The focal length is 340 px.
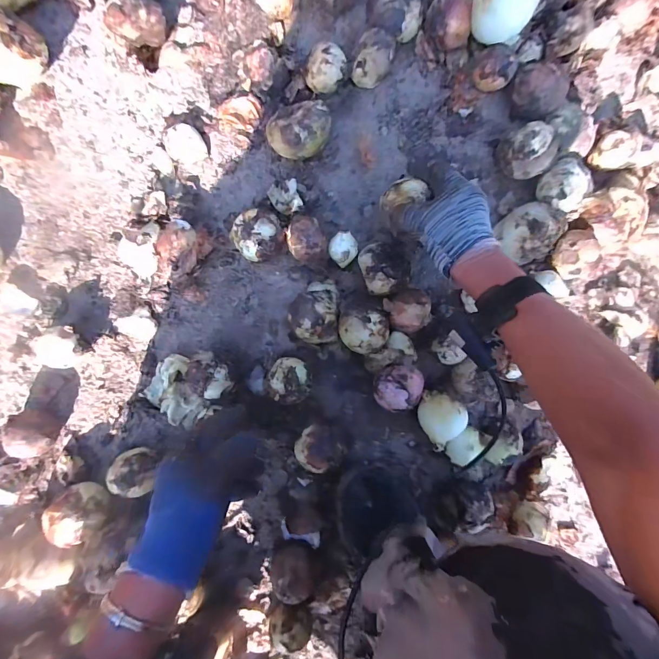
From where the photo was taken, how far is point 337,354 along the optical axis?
0.468 m

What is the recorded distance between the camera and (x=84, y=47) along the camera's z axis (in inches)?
16.23

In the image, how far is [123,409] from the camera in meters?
0.430

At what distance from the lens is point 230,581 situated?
455 mm

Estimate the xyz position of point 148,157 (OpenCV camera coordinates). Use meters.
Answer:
(-0.227, -0.216, 0.431)

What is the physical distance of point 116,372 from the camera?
43.0 centimetres

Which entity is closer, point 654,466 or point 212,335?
point 654,466

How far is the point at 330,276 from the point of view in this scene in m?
0.456

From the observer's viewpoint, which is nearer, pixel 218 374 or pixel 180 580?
pixel 180 580

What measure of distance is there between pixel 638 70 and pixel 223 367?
28.61 inches

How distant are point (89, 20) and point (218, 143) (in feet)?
0.648

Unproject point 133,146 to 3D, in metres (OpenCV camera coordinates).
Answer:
(-0.244, -0.227, 0.428)

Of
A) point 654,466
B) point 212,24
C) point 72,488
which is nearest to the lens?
point 654,466

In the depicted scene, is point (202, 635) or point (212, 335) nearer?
point (202, 635)

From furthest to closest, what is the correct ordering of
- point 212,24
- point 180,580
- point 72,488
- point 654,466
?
point 212,24
point 72,488
point 180,580
point 654,466

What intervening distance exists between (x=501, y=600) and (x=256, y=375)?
353 millimetres

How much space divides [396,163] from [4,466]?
62.4 centimetres

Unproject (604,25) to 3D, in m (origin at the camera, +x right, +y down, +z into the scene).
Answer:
(0.365, -0.403, 0.456)

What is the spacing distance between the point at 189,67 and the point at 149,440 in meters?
0.475

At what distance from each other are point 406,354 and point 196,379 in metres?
0.255

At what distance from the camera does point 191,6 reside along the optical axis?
424mm

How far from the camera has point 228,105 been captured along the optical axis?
43.7 cm

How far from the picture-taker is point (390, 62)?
42.6 cm
